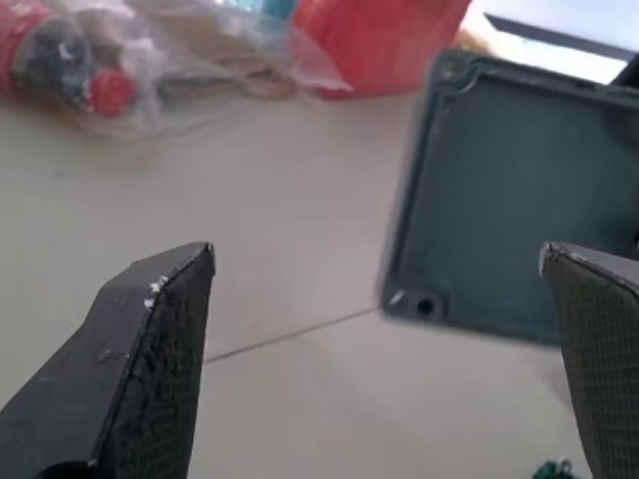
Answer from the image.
the point at (466, 257) distance from lens = 6.4 inches.
est. distance the point at (626, 457) to the lid at pixel (545, 192) = 3.9 inches.
nearer of the point at (180, 79) and the lid at pixel (545, 192) = The lid at pixel (545, 192).
farther one between the point at (180, 415) and the point at (468, 311) = The point at (468, 311).
